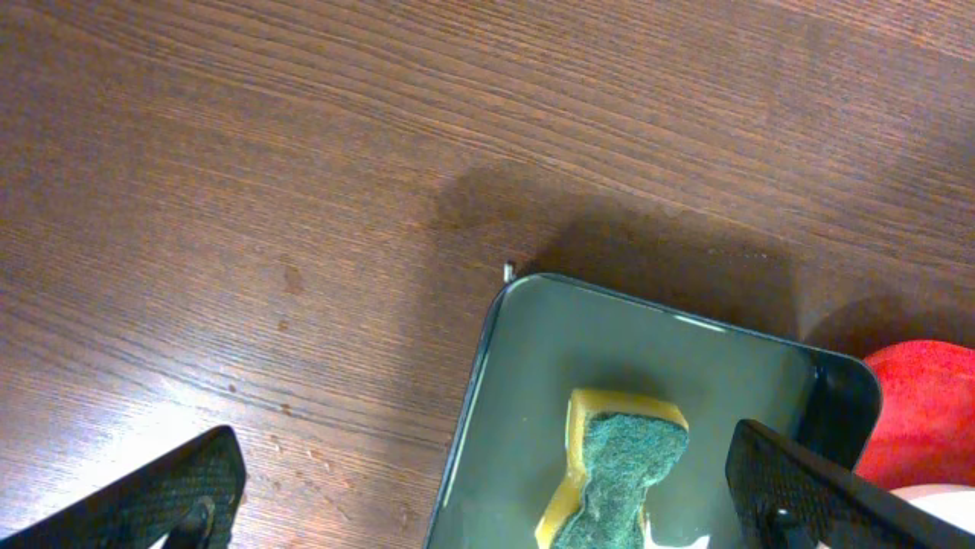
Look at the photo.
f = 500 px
| the sponge at (625, 427) lateral offset (mm; count right as positive) | +67 |
| the sponge at (625, 427) distance to camera (mm) | 238 |
